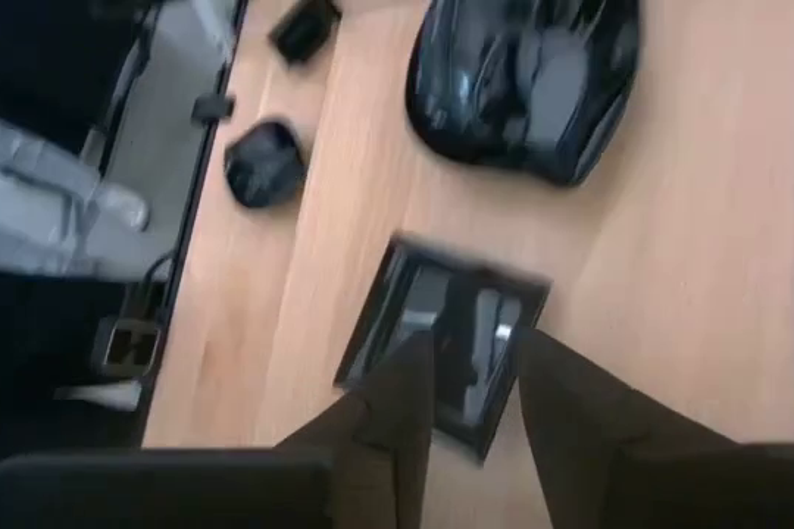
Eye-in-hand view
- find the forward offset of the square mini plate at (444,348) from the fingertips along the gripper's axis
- 4.7 cm.
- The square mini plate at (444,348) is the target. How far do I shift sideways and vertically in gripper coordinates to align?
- 0.7 cm to the left, 2.7 cm down.
